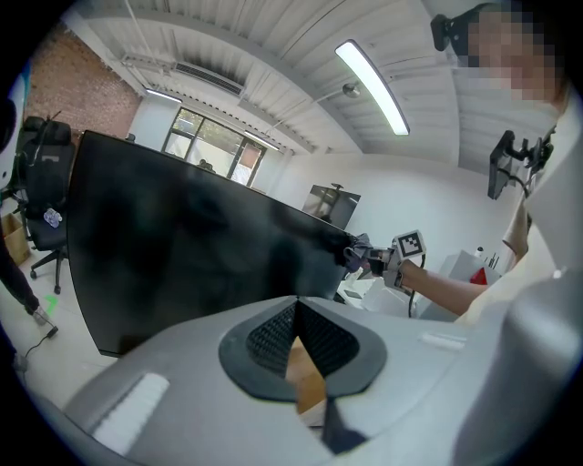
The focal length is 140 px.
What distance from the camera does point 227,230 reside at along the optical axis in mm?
178

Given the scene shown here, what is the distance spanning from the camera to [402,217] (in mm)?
1704

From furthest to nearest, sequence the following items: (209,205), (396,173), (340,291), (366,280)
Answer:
1. (396,173)
2. (366,280)
3. (340,291)
4. (209,205)

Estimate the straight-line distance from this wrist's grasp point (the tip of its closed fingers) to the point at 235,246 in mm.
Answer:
126

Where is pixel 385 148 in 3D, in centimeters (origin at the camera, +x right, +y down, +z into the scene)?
(168.2, -149.7, 202.4)

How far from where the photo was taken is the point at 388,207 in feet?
6.212

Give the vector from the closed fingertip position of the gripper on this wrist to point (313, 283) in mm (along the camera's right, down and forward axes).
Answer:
(41, 77, 211)

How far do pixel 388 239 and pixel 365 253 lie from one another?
1864mm

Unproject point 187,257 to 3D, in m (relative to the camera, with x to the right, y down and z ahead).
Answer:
(-0.140, 0.035, 0.153)

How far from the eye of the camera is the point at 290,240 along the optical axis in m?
0.246

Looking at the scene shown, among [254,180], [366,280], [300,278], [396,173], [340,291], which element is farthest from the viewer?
[254,180]

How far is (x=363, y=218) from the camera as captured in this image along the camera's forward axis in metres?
2.191

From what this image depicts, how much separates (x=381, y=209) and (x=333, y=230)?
2.141m

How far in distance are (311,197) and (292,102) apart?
6.268ft

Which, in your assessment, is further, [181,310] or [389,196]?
[389,196]

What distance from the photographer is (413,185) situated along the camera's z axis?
163.4cm

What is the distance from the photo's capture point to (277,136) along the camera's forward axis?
13.027 ft

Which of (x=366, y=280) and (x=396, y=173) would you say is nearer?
(x=366, y=280)

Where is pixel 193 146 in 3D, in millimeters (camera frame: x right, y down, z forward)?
(-3358, -2831, 3573)

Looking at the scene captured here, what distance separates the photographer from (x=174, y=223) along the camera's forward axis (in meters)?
0.136

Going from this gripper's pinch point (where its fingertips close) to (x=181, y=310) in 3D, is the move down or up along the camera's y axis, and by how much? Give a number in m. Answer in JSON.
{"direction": "down", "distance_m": 0.072}

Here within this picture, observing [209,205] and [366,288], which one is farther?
[366,288]

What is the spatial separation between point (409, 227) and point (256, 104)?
12.875ft

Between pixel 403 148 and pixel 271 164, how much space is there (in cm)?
423.2

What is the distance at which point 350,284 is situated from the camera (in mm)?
1099

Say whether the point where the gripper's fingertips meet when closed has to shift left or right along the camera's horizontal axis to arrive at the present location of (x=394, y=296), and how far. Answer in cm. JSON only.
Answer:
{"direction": "right", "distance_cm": 62.3}

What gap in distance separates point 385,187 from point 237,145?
15.710 ft
